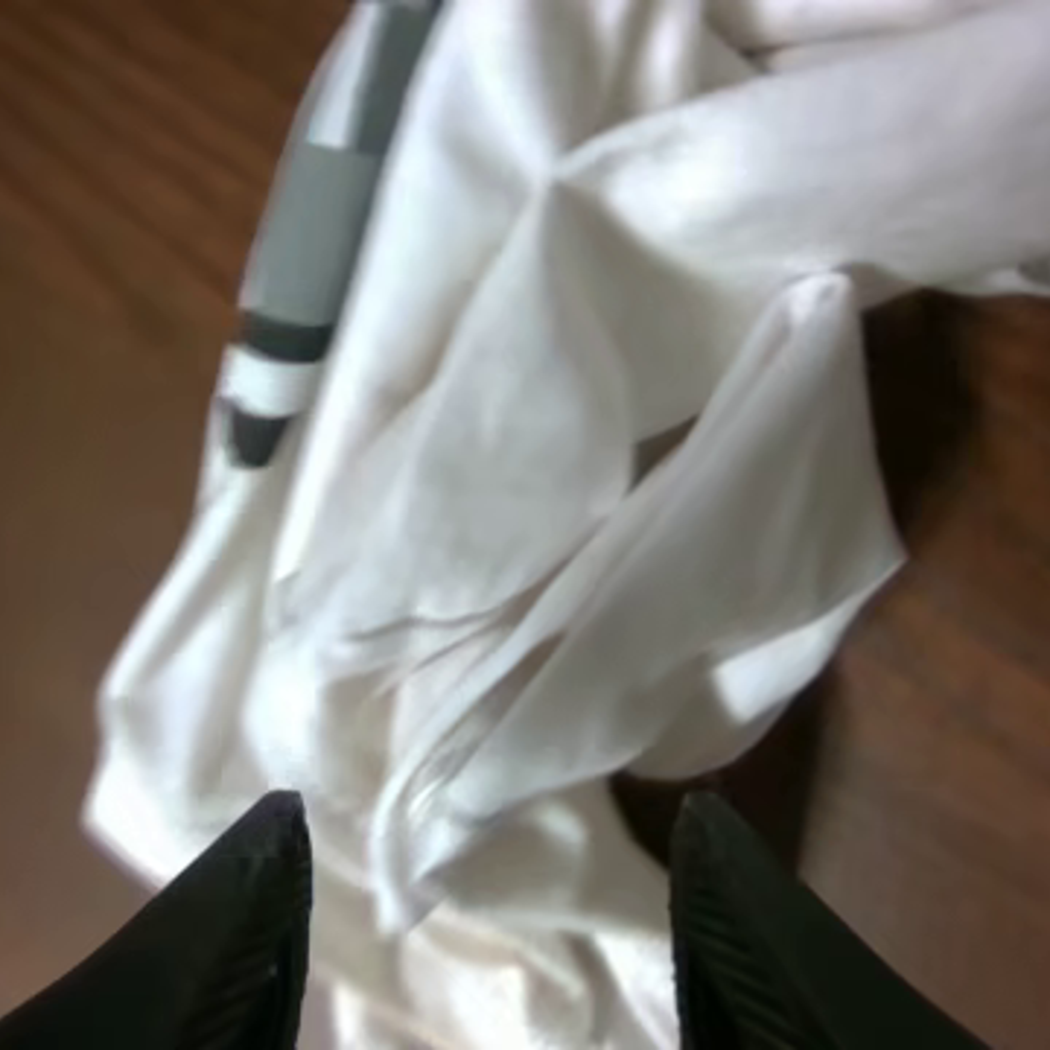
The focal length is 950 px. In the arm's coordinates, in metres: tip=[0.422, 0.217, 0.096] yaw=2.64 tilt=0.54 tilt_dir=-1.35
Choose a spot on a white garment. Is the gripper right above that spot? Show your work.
White garment: at (465, 622)
Going straight down, the gripper lands at: (586, 776)
Error right in the image ~ -0.017 m
Error up in the image ~ 0.020 m
Image right, in the arm's axes = (cos(yaw), sin(yaw)) = (cos(2.64), sin(2.64)) = (-0.877, 0.481)
Image up, in the arm's axes = (-sin(yaw), cos(yaw)) = (-0.481, -0.877)
Move = error right * image right + error up * image up = -0.017 * (-0.877, 0.481) + 0.020 * (-0.481, -0.877) = (0.005, -0.026) m
Target = tip + move = (0.422, 0.217) + (0.005, -0.026) = (0.427, 0.191) m
Length of the move = sqrt(0.005**2 + (-0.026)**2) = 0.026 m
Lined up (within 0.02 m)? 0.026 >= 0.02, so no
